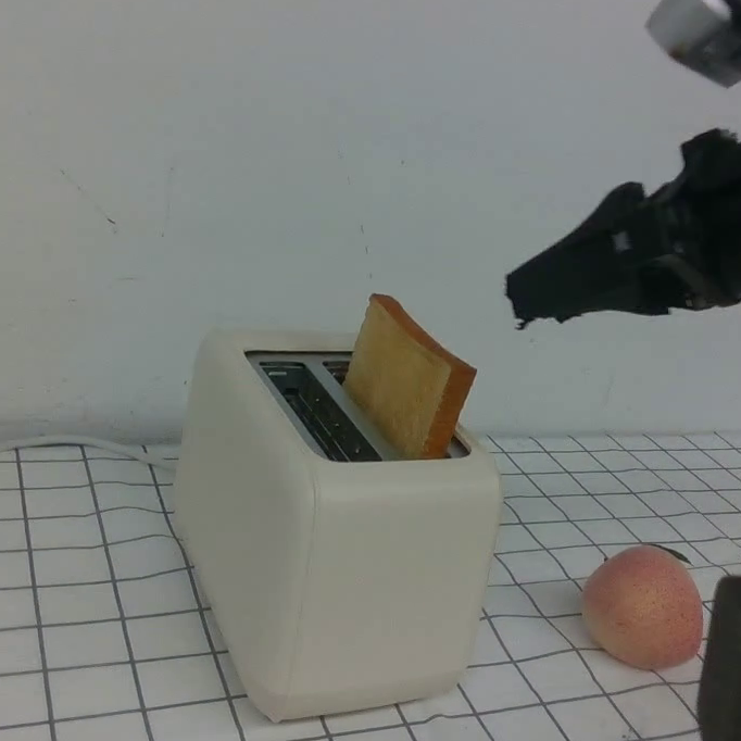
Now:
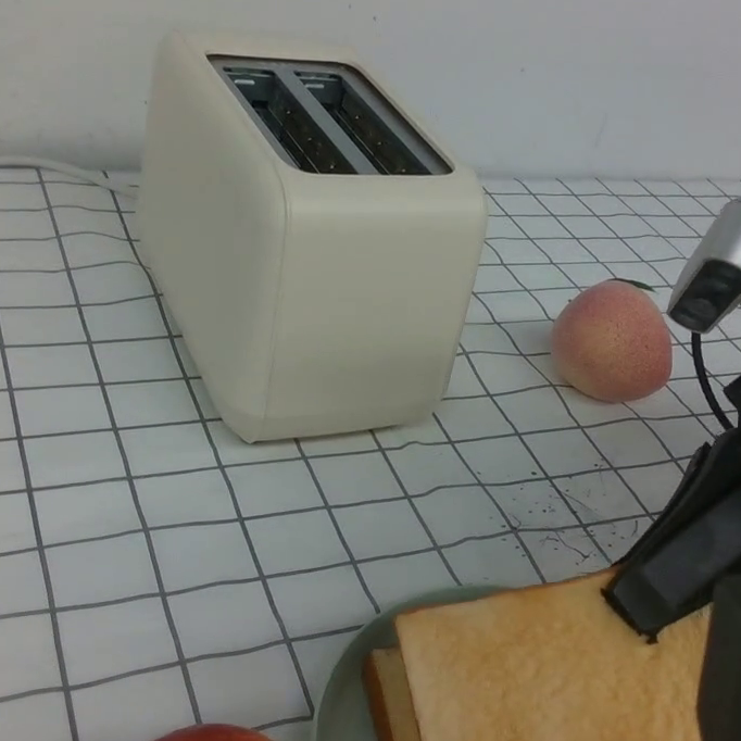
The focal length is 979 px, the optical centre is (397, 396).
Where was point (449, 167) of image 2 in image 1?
[466, 450]
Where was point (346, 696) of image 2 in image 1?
out of view
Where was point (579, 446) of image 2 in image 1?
[606, 715]
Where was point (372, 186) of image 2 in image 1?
[394, 471]
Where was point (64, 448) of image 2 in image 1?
[94, 731]
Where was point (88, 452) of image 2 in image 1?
[116, 735]
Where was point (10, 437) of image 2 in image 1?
[42, 721]
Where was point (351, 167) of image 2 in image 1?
[375, 452]
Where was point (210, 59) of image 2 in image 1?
[247, 355]
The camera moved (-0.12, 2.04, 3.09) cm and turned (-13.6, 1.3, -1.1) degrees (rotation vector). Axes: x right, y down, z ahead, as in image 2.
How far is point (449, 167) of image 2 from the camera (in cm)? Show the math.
Same point in image 1: (466, 450)
Lens distortion: small
Without the rotation = (466, 450) rotated by (13.6, -1.3, 1.1) degrees = (446, 217)
Parallax in y = 217 − 167 = 50 px
Pixels from centre = 217 − 396 = -179 px
Depth = (focal length × move down − pixels from centre × move ahead) / parallax = (979 × 2.04 − (-179) × 3.09) / 50 = (1997.16 − (-553.11)) / 50 = 2550.27 / 50 = 51.0 cm
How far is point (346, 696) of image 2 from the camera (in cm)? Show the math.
Same point in image 1: out of view, so can't triangulate
Estimated depth ≈ 42.0 cm
